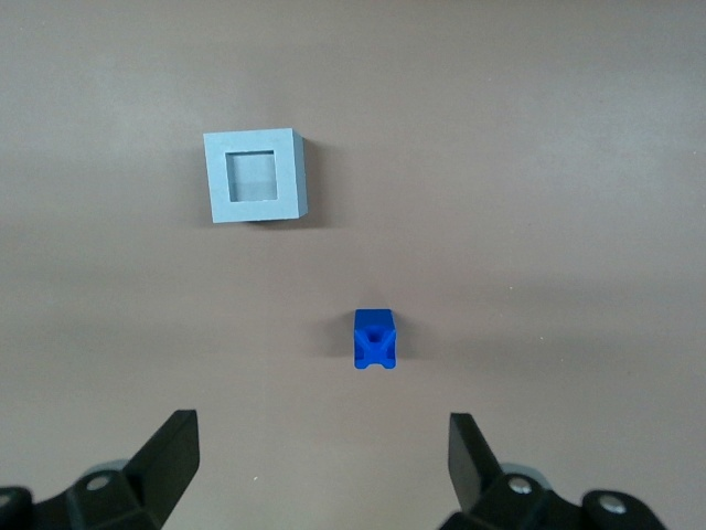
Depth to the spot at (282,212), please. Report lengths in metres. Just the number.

0.441

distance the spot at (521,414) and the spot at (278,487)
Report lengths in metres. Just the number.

0.348

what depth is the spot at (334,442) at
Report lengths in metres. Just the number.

0.575

